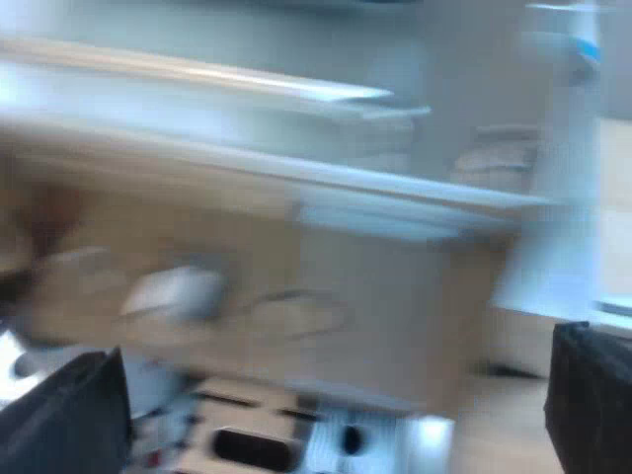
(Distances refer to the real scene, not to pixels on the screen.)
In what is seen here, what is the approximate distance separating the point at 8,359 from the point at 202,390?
133 millimetres

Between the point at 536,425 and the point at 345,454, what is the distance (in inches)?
5.86

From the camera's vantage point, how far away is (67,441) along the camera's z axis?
0.085 metres

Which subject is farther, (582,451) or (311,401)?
(311,401)

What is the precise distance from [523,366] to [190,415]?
0.764 ft

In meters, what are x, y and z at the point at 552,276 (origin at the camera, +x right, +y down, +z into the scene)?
(0.152, 0.019, 0.404)

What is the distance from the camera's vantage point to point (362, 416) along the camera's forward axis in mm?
371

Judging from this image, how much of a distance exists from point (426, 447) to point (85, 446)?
12.31 inches

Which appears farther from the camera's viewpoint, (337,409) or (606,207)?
(606,207)

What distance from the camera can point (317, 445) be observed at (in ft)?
1.183

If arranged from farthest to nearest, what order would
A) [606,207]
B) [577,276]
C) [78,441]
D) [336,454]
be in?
[606,207]
[577,276]
[336,454]
[78,441]

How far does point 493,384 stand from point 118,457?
37.6 centimetres

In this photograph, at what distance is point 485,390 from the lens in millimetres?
437

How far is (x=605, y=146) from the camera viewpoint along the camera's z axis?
0.586 meters

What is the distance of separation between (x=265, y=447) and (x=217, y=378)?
56 mm

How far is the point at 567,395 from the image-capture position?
0.341ft

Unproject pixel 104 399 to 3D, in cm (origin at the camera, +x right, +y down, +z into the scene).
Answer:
(-3.5, 2.4, 9.7)

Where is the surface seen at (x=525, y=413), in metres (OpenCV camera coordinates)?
(0.141, 0.116, 0.425)

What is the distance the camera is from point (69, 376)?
9.2 cm

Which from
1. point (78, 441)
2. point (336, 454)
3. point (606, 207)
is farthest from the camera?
point (606, 207)

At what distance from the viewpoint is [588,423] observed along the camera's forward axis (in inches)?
3.78

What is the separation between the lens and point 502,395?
0.433 m
